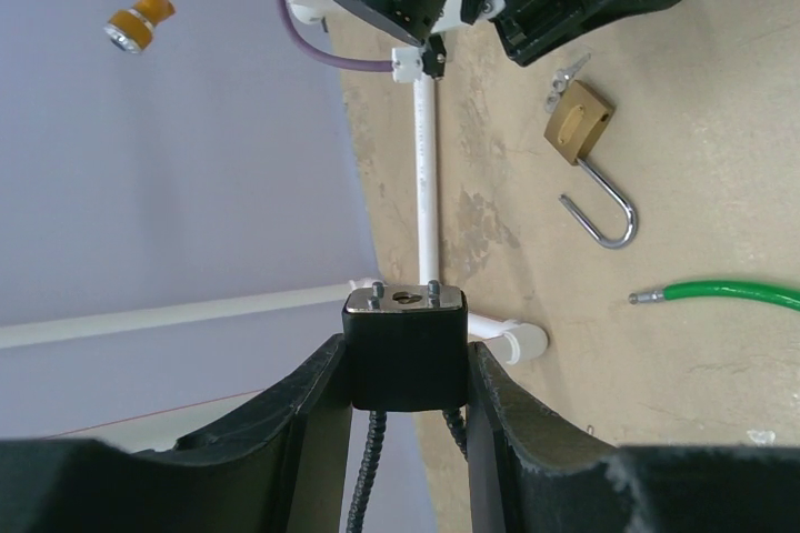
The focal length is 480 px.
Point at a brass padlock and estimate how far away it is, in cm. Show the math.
Pixel: (577, 122)
Edge pixels: (558, 151), (596, 91)
Size in the image = √((596 − 558)² + (151 − 91)²) = 71 px
Physical size ≈ 5.7 cm
Depth = focal length × physical size / size in the image = 480 × 5.7 / 71 = 38.5 cm
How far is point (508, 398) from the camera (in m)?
0.095
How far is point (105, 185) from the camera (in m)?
0.646
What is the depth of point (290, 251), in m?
0.756
